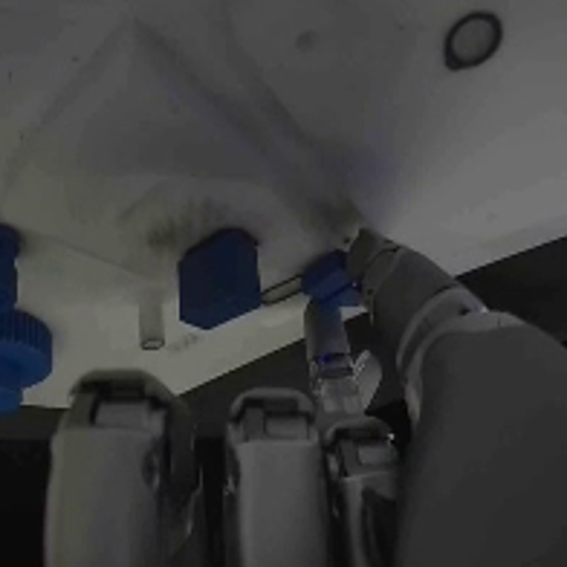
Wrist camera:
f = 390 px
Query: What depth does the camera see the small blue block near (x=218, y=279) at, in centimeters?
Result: 11.6
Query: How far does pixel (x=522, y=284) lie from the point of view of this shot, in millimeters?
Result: 236
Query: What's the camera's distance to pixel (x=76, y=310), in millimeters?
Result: 149
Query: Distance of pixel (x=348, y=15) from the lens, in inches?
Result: 2.7
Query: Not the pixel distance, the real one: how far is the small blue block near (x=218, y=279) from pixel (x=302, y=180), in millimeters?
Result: 33
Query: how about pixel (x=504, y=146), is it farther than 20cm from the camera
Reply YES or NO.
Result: NO.
